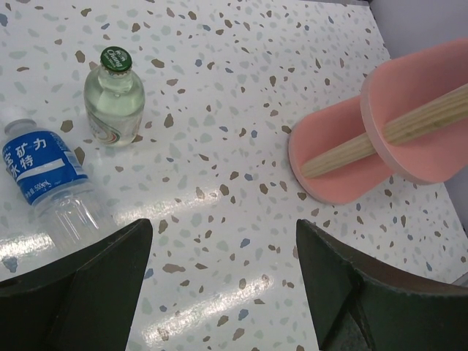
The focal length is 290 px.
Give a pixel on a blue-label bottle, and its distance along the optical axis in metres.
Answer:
(47, 172), 0.307 metres

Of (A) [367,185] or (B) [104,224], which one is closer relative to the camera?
(B) [104,224]

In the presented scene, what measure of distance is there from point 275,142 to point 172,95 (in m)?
0.195

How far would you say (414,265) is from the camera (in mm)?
578

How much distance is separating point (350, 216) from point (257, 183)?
0.204 m

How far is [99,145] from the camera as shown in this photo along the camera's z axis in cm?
39.6

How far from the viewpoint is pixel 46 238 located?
0.343 m

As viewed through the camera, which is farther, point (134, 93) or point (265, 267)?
point (265, 267)

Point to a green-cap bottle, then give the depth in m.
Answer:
(112, 102), 0.295 m

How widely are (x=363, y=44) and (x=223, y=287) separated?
662 millimetres

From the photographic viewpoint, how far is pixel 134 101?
308mm

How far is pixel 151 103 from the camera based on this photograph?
1.449 ft

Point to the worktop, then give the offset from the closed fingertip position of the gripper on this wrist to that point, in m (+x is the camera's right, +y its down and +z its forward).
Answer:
(219, 110), offset (-0.025, -0.139, 0.339)

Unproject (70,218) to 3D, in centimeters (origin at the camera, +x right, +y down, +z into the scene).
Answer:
(-18.7, 4.5, 31.5)

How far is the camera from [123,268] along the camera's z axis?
0.360ft

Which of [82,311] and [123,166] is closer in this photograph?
[82,311]

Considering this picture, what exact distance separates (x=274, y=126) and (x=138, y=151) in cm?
24.6

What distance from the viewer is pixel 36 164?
1.001 feet

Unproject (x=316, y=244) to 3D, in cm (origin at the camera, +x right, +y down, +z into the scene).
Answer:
(3.0, 2.6, 11.1)

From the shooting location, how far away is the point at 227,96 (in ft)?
1.647
